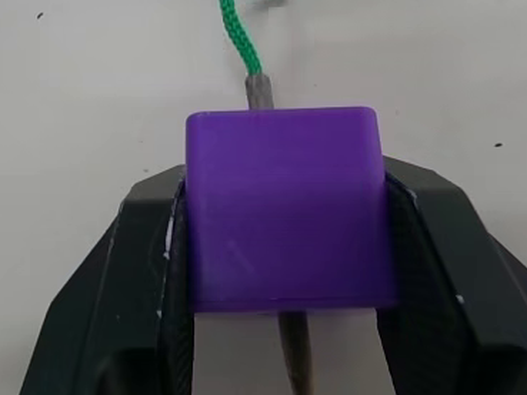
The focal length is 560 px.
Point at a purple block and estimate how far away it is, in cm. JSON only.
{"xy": [290, 210], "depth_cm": 7.9}
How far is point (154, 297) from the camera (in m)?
0.063
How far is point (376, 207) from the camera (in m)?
0.079
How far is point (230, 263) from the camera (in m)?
0.077
